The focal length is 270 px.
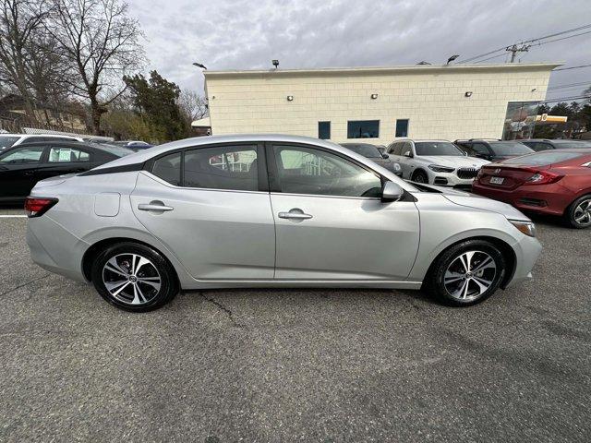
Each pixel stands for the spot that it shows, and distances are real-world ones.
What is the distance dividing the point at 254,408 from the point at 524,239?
105 inches

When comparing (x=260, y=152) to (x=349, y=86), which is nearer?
(x=260, y=152)

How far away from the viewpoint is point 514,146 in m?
9.38

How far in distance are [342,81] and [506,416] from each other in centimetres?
1702

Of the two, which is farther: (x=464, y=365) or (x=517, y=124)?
(x=517, y=124)

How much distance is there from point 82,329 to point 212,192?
5.23ft

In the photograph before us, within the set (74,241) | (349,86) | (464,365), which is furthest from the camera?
(349,86)

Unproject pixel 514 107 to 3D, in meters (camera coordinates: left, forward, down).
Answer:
(-13.29, 16.33, -6.91)

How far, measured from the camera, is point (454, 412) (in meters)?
1.60

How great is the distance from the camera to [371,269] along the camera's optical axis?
2.40 m

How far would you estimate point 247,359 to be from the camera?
1979 mm

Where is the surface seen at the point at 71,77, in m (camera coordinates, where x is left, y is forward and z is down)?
(18.74, 22.55, -12.02)

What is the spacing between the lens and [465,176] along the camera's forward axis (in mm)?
6766

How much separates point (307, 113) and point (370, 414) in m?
16.5

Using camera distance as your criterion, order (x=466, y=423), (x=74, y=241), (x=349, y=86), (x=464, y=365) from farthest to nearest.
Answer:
(x=349, y=86) > (x=74, y=241) > (x=464, y=365) > (x=466, y=423)

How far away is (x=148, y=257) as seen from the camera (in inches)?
93.0

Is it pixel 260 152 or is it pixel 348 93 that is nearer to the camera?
pixel 260 152

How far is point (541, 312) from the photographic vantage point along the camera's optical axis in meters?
2.50

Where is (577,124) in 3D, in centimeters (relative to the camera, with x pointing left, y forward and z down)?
(-4941, 4719, -1706)

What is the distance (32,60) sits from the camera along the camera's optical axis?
21.8m

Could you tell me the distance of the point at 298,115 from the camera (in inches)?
639

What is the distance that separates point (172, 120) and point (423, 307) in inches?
1824

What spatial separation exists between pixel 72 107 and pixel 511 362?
3824cm
